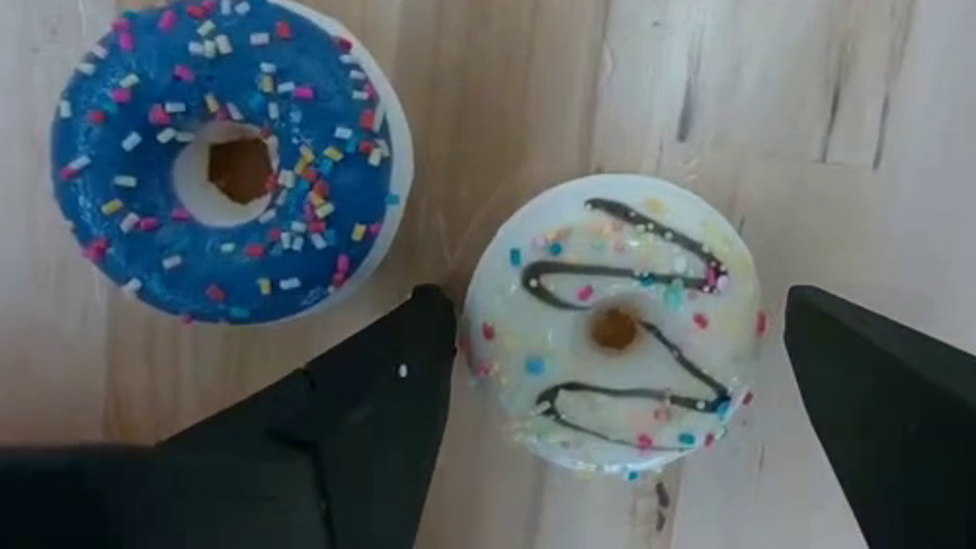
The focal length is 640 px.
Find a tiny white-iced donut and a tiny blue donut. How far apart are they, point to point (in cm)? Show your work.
Tiny white-iced donut: at (619, 321), depth ~ 9.8 cm
Tiny blue donut: at (223, 71), depth ~ 8.6 cm
Offset in the image plane ~ 6.6 cm
Depth offset = 9.8 - 8.6 = 1.2 cm
Straight-line distance = sqrt(offset in the image plane**2 + depth offset**2) = sqrt(6.6**2 + 1.2**2) = 6.7 cm
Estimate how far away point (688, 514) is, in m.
0.12
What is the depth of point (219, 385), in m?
0.11
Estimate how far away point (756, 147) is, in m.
0.11
